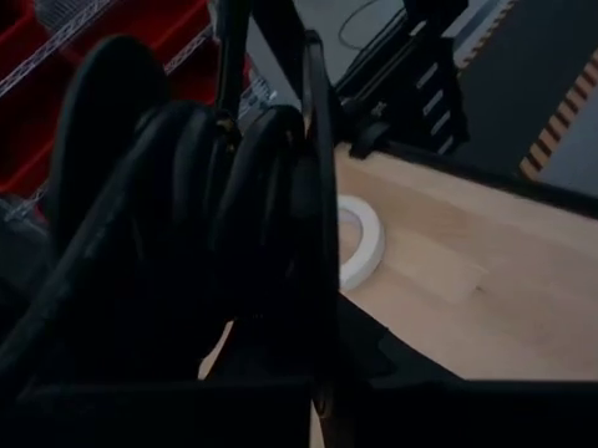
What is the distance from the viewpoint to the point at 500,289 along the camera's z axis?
31.9 cm

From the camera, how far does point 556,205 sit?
13.27 inches

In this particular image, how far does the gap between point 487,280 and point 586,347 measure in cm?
7.7

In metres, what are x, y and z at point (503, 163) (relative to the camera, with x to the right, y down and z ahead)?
(0.632, -0.187, 1.277)

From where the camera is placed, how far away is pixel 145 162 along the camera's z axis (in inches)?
3.21

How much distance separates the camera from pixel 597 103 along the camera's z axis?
4.152ft

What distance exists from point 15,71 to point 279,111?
1.87 metres

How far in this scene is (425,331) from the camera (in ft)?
1.07

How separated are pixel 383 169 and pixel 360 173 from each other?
0.087 feet

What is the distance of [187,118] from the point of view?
0.09 m

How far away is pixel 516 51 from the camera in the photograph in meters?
1.58

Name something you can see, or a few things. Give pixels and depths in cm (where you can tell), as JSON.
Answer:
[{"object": "cream tape roll", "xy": [355, 243], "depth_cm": 40.7}, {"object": "cord", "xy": [187, 213]}]

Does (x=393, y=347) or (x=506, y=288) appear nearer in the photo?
(x=393, y=347)

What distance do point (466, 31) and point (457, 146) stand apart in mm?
1469

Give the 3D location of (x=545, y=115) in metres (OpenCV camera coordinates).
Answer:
(0.785, -0.349, 1.326)

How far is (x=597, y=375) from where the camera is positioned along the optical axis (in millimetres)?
261

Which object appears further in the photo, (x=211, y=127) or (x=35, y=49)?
(x=35, y=49)
